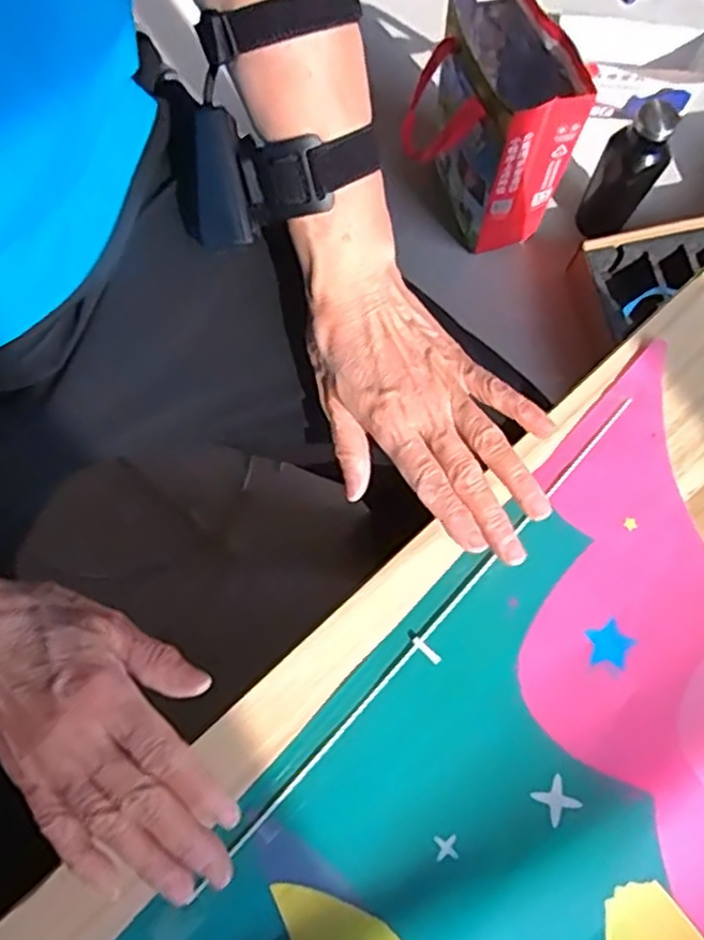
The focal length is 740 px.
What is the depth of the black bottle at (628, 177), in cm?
94.9
